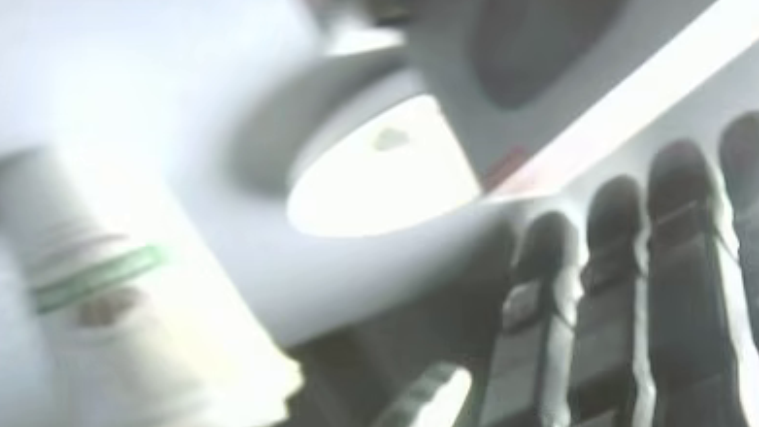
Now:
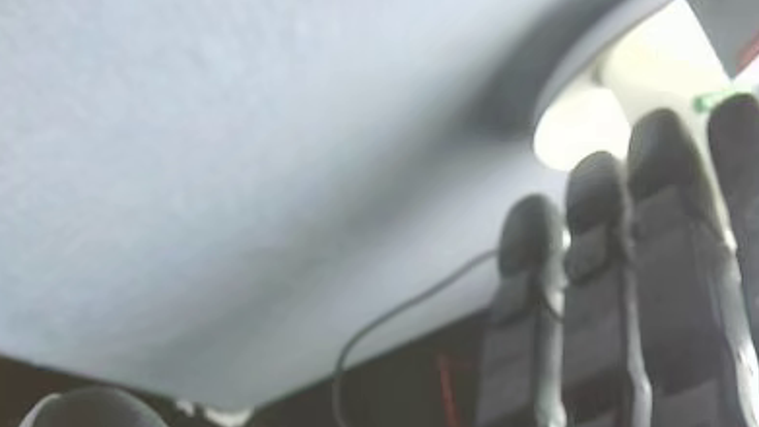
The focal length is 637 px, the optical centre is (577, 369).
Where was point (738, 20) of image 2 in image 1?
[489, 138]
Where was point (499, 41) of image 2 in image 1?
[240, 103]
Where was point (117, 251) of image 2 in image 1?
out of view
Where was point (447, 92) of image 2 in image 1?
[176, 150]
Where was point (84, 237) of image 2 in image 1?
out of view
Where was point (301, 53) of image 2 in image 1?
out of view
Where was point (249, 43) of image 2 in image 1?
out of view
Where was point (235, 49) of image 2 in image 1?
out of view
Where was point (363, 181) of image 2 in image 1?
hidden
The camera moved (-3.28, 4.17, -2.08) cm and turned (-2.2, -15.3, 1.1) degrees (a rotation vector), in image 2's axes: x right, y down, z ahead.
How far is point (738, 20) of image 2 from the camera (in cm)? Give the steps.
In image 1: (489, 138)
Lens distortion: small
Corrected for the turn = (489, 138) rotated by (2.2, 15.3, -1.1) degrees = (655, 110)
Disparity in y = 110 - 20 = 90 px
Pixels from centre = 110 - 369 = -259 px
Depth = (focal length * move down - pixels from centre * move ahead) / disparity = (637 * 4.17 - (-259) * (-2.08)) / 90 = (2656.29 - 538.72) / 90 = 2117.57 / 90 = 23.5 cm
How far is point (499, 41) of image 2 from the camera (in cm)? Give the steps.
In image 1: (240, 103)
Lens distortion: small
Corrected for the turn = (240, 103) rotated by (2.2, 15.3, -1.1) degrees = (427, 106)
Disparity in x = 427 - 499 = -72 px
Pixels from centre = 427 - 577 = -150 px
Depth = (focal length * move right - pixels from centre * move ahead) / disparity = (637 * (-3.28) - (-150) * (-2.08)) / (-72) = (-2089.36 - 312) / (-72) = -2401.36 / (-72) = 33.4 cm
